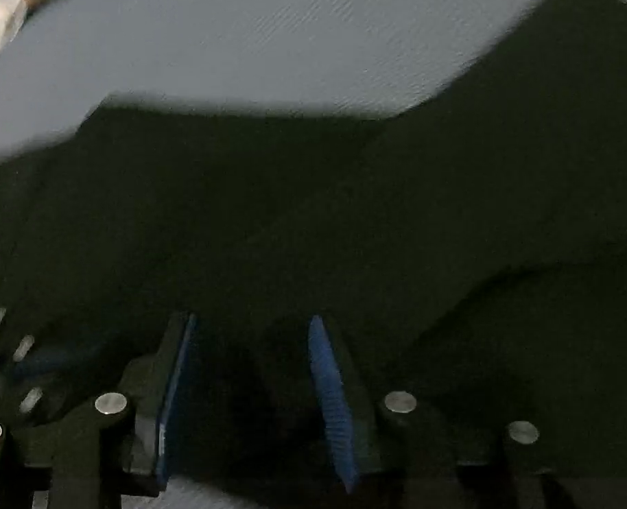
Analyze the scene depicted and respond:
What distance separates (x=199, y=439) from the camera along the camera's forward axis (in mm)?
178

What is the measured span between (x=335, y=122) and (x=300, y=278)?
86mm

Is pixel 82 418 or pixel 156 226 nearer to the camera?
pixel 82 418

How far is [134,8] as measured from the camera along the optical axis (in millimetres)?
373

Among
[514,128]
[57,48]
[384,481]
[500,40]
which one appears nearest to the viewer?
[384,481]

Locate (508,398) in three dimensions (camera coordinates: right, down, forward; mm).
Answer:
(76, 56, 143)

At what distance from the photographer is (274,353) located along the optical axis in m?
0.180

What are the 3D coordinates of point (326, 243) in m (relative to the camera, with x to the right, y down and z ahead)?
(0.006, -0.005, 0.188)

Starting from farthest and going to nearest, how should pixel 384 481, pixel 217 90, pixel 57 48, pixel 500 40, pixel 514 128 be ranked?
pixel 57 48
pixel 217 90
pixel 500 40
pixel 514 128
pixel 384 481

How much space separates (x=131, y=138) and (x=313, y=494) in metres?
0.248

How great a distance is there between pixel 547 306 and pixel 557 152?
66mm

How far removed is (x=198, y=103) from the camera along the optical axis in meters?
0.274

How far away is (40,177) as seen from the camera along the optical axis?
11.41 inches

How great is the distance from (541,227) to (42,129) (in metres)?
0.444

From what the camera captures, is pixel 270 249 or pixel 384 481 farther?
pixel 270 249

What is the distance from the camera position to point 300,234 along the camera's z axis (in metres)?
0.194

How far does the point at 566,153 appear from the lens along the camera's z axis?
158 mm

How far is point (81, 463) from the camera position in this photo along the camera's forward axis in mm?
60

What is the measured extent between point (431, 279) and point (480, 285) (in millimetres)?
20

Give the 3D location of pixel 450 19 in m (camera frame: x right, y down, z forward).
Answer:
(0.089, -0.140, 0.221)

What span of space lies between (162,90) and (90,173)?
8.7cm

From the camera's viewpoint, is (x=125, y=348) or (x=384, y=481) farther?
(x=125, y=348)

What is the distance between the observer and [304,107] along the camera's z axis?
239 millimetres
